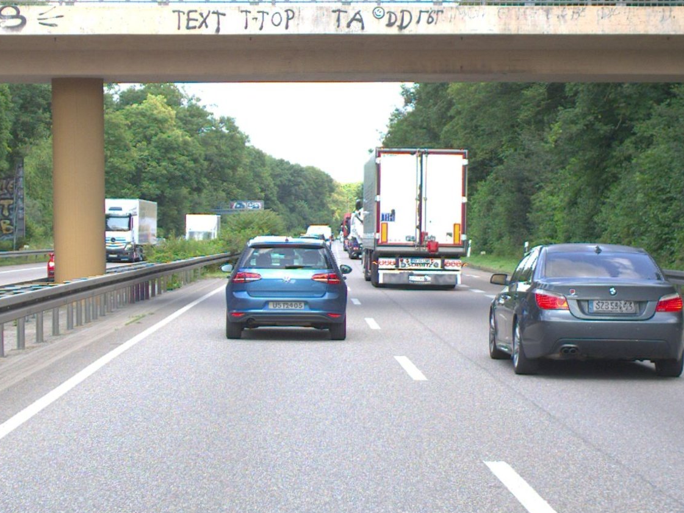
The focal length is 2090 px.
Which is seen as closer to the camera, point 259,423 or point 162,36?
point 259,423

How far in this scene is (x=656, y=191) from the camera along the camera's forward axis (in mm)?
68699

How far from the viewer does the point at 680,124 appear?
229 feet

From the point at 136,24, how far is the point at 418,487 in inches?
1145

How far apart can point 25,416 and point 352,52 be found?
2713 centimetres

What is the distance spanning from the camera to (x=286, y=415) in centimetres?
1755

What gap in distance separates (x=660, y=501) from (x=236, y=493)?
98.0 inches

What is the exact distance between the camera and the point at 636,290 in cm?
2127

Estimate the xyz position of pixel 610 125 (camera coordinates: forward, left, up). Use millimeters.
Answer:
(76675, -9806, 4762)

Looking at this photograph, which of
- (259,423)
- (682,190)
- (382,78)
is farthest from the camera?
(682,190)

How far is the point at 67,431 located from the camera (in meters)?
15.7

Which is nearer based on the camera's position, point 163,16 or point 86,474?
point 86,474

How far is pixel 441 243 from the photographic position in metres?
57.8

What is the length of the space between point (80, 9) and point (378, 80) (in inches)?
315

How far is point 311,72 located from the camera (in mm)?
43291

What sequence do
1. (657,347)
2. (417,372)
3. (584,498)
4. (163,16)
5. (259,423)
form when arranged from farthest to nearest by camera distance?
(163,16) → (417,372) → (657,347) → (259,423) → (584,498)

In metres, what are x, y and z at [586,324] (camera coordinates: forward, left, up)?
(21.25, -2.48, -0.68)

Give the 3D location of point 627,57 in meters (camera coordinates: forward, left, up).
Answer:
(43.58, -5.93, 4.10)

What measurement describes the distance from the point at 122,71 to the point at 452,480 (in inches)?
1210

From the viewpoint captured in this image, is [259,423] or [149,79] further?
[149,79]

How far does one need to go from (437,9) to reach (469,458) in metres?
27.6

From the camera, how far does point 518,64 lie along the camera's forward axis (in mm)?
43495

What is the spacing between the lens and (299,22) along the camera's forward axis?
41231 millimetres
